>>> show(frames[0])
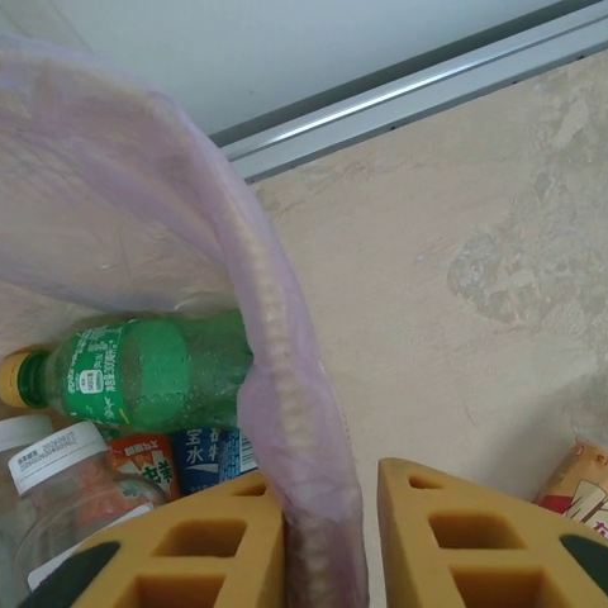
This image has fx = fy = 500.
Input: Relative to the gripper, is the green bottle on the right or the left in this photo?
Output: left
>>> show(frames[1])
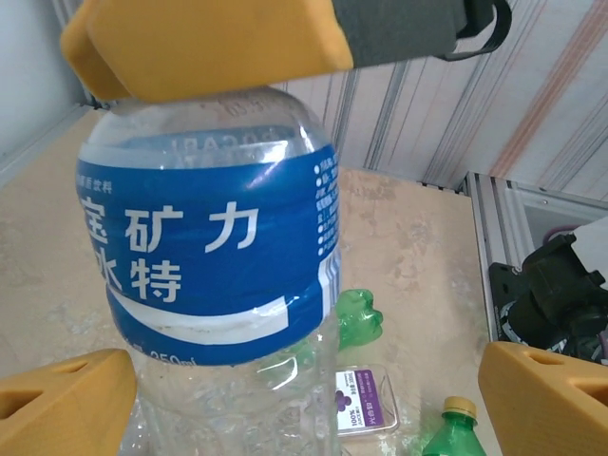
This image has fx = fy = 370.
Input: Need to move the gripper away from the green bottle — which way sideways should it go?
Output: left
